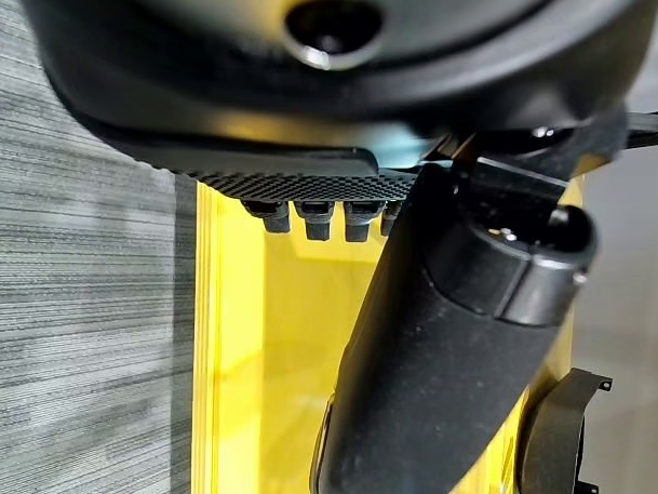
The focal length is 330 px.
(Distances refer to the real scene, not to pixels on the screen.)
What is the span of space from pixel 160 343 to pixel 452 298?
674 mm

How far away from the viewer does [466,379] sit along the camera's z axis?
6.5 centimetres

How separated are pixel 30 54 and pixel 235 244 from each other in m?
0.391

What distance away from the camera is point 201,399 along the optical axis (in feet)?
1.534

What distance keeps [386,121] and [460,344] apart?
44 mm

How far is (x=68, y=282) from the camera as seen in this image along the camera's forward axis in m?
0.516

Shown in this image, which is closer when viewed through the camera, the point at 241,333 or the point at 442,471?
the point at 442,471

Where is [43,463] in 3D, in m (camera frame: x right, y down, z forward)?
(-0.440, 0.334, 0.497)

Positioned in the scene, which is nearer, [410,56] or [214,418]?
[410,56]

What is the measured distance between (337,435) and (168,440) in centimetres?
71.7

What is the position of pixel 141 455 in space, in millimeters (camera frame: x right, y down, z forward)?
(-349, 388, 600)

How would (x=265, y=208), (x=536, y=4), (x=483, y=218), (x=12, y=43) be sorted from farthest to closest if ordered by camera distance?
(x=12, y=43), (x=265, y=208), (x=483, y=218), (x=536, y=4)

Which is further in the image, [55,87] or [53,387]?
[53,387]

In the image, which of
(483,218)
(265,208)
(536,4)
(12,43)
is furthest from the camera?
(12,43)

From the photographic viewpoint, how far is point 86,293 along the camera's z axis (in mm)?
533

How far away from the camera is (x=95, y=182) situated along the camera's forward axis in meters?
0.532

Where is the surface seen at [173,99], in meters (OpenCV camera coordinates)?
(-0.023, -0.022, 0.050)

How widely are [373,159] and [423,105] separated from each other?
17mm

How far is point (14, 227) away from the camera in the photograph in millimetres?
471

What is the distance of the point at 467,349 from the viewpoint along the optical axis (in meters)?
0.062

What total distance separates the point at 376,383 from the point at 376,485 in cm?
3.3

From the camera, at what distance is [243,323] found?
1.574 feet

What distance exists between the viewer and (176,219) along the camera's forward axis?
0.628 meters
